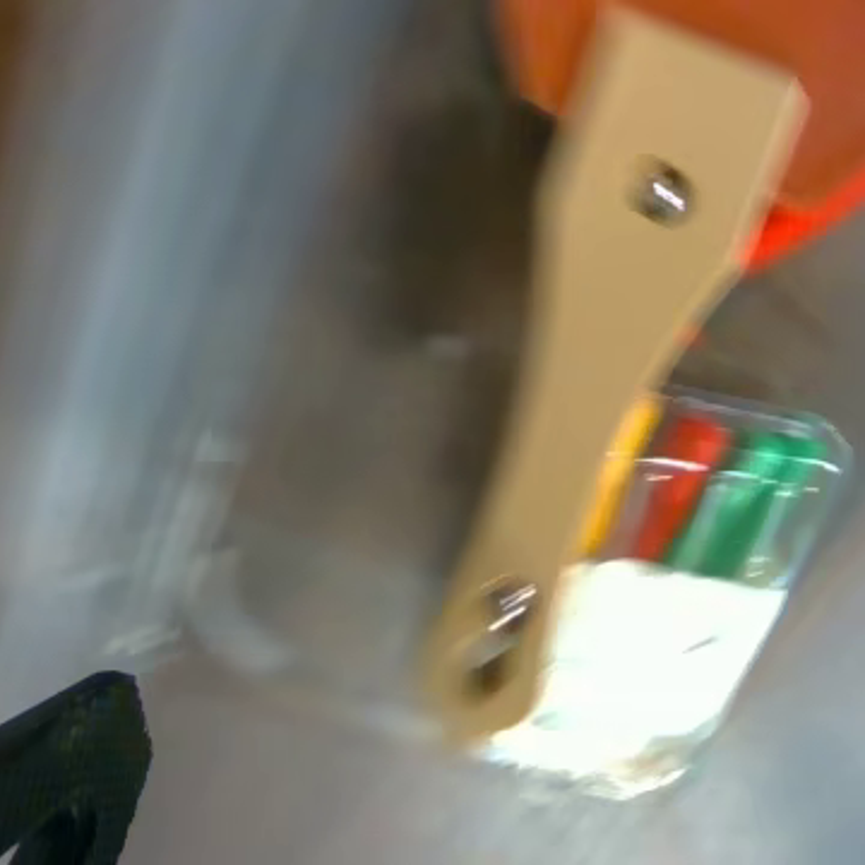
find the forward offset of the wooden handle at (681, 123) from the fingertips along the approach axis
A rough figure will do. Approximately 2 in.
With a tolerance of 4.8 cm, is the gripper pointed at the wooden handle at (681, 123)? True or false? False
